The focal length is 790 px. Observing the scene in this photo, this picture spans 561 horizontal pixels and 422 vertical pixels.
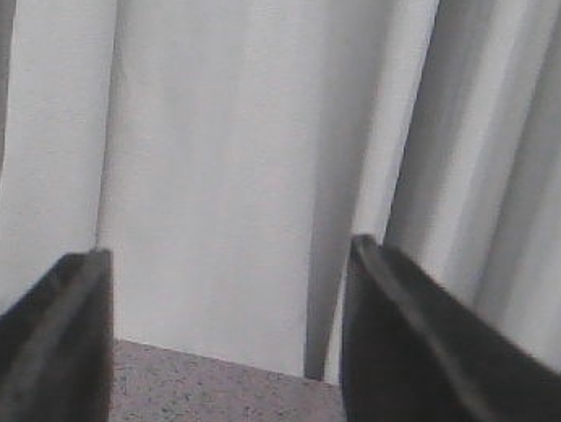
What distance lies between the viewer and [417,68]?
615 mm

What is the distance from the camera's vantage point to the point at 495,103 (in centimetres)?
63.6

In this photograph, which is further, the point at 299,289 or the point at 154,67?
the point at 299,289

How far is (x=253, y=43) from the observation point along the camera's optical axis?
23.24 inches

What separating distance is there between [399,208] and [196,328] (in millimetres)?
202

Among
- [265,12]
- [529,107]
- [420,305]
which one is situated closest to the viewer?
[420,305]

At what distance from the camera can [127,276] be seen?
689 millimetres

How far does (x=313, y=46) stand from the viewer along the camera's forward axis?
0.601 m

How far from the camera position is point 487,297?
73.5cm

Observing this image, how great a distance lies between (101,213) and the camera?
673 millimetres

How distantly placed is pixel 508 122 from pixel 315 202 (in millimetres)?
170

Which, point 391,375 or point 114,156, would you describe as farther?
point 114,156

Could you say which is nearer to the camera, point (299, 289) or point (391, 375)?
point (391, 375)

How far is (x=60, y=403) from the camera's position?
92 millimetres

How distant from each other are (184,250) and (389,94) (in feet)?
0.703

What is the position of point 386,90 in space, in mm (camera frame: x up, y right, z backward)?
(95, 84, -627)

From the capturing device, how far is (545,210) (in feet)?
2.250

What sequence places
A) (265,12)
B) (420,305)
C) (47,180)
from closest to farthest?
(420,305)
(265,12)
(47,180)

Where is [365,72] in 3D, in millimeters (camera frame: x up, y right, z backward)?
(111, 69, -636)

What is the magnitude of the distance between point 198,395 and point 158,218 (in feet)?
0.473

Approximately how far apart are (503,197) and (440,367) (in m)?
0.645

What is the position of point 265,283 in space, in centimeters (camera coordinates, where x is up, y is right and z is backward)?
(-5.9, -1.3, -67.5)

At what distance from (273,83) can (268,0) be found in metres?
0.064
